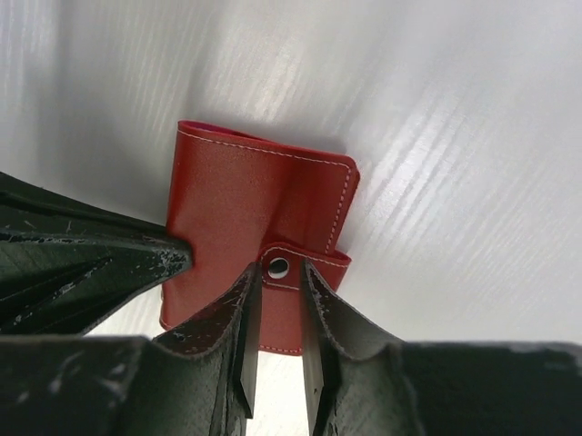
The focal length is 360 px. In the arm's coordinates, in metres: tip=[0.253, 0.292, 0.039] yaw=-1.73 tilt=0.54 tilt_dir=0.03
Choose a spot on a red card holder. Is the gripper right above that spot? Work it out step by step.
Red card holder: pixel (253, 199)
Going straight down, the gripper lands at: (285, 258)
Offset right in the image: about -0.014 m
Offset up in the image: about 0.026 m
Image right, in the arm's axes = (cos(yaw), sin(yaw)) = (cos(-1.73), sin(-1.73)) = (-0.159, -0.987)
Image up, in the arm's axes = (-sin(yaw), cos(yaw)) = (0.987, -0.159)
Move = offset right * image right + offset up * image up = -0.014 * (-0.159, -0.987) + 0.026 * (0.987, -0.159) = (0.028, 0.010) m
New position = tip + move = (0.253, 0.292) + (0.028, 0.010) = (0.281, 0.302) m
Distance to move = sqrt(0.028^2 + 0.010^2) = 0.030 m
Lined up (within 0.02 m)? 0.030 >= 0.02, so no
